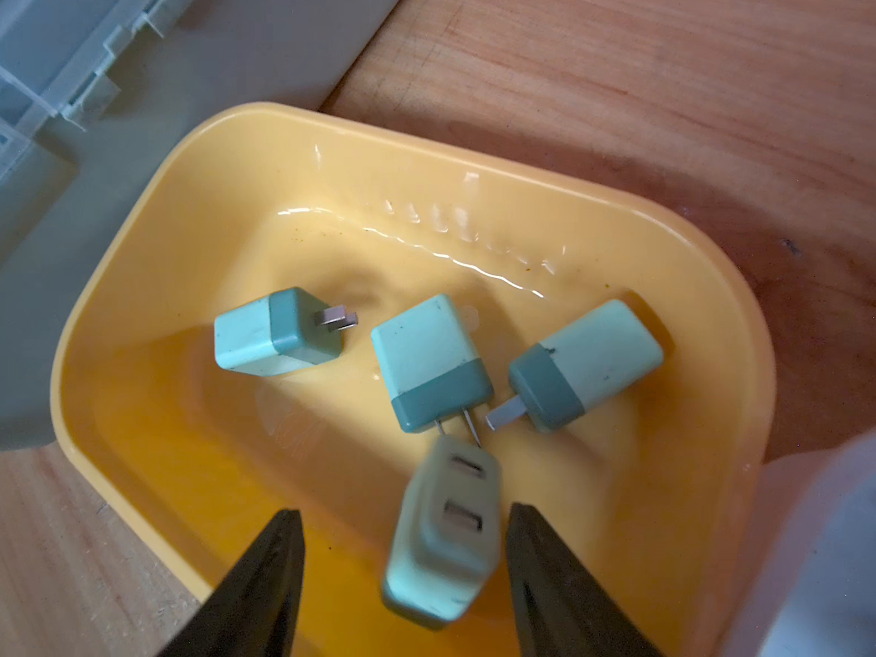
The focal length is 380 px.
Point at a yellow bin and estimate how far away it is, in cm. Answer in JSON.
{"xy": [112, 312], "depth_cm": 17.9}
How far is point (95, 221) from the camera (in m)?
0.183
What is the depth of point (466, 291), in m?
0.187
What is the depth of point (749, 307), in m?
0.097
